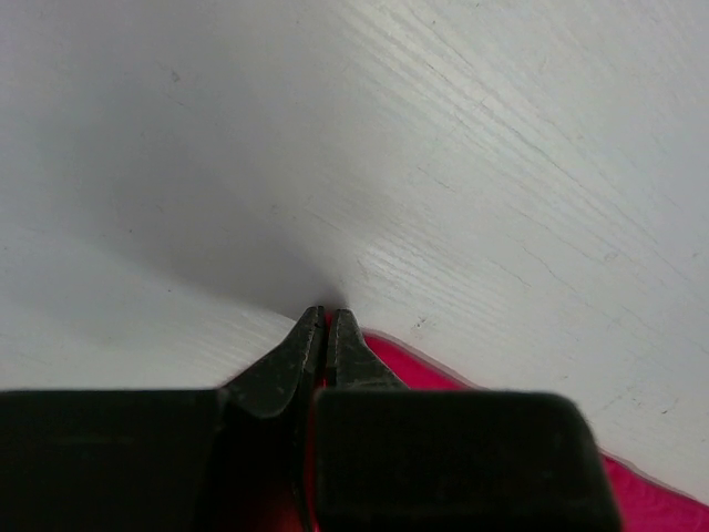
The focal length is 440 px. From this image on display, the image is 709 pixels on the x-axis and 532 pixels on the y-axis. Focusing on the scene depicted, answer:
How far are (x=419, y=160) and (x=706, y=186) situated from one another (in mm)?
93

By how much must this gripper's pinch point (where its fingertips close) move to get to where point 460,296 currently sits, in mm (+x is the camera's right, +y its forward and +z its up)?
(45, 1, 8)

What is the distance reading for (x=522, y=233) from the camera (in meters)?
0.137

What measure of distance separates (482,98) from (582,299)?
0.285 feet

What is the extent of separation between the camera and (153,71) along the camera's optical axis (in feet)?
0.331

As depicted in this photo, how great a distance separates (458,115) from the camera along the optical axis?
0.113 m

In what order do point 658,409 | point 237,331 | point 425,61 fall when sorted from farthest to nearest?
point 658,409
point 237,331
point 425,61

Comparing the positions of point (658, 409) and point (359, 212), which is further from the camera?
point (658, 409)

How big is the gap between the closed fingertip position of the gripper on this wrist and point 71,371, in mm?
94

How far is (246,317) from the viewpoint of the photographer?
0.480ft

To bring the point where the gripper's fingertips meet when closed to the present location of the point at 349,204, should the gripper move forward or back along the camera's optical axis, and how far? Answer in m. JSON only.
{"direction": "back", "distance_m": 0.024}

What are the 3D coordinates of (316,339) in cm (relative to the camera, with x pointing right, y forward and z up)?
(-0.8, 11.4, -1.8)

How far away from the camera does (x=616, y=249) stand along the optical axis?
0.474ft

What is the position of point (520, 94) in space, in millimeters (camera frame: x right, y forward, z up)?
(45, 112, 45)

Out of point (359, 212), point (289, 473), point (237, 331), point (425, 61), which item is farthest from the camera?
point (237, 331)

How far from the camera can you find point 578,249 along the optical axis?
0.469 ft

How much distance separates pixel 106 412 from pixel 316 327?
89 millimetres

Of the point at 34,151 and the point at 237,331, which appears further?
the point at 237,331

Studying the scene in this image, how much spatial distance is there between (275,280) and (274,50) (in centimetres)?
6.7

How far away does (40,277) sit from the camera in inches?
5.11

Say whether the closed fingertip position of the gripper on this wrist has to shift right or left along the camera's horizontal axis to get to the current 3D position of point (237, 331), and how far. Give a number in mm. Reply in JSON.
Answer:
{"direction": "left", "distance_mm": 32}

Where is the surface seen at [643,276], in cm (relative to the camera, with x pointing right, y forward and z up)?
(10.5, 15.2, -0.2)

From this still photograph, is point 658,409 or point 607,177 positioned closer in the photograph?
point 607,177

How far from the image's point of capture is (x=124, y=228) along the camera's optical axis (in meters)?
0.123

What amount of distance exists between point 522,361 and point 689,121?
98 millimetres

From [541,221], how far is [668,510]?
24.4cm

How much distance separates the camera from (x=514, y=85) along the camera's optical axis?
11.0 centimetres
